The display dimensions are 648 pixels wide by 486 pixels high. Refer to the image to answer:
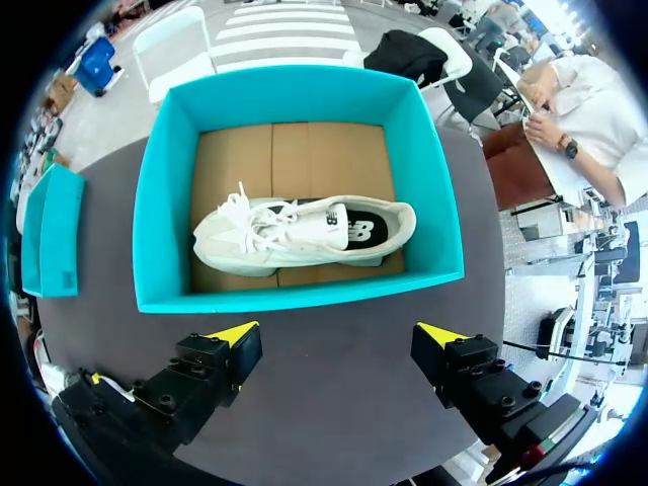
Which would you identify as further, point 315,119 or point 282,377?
point 315,119

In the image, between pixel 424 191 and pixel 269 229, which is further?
pixel 424 191

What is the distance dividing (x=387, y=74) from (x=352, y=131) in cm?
13.6

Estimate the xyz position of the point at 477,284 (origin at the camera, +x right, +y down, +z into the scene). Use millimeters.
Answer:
(305, 76, 392)

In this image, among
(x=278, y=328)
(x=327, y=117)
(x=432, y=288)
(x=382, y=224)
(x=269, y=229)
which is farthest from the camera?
(x=432, y=288)

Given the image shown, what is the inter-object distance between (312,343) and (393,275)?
16.6 cm

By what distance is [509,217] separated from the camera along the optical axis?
1.447 meters

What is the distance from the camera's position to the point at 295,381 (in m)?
0.302

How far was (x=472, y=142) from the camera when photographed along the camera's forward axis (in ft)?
1.431

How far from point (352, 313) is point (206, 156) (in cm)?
36.9

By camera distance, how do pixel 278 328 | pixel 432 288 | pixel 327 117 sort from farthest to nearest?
pixel 432 288, pixel 327 117, pixel 278 328

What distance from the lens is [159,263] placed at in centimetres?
18.9

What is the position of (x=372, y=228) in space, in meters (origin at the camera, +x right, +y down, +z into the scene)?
(0.045, -0.027, 0.278)

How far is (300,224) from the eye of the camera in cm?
22.9

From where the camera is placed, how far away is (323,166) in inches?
13.24

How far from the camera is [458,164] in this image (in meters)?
0.412

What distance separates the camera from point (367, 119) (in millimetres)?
347

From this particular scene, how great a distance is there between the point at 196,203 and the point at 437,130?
0.528 m

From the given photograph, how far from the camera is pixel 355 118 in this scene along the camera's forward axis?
342mm

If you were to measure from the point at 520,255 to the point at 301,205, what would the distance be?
2131 mm

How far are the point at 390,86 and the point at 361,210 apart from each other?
20.8cm

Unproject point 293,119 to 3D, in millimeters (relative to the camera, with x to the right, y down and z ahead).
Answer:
(-80, -230, 324)

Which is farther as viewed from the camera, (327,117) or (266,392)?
(327,117)
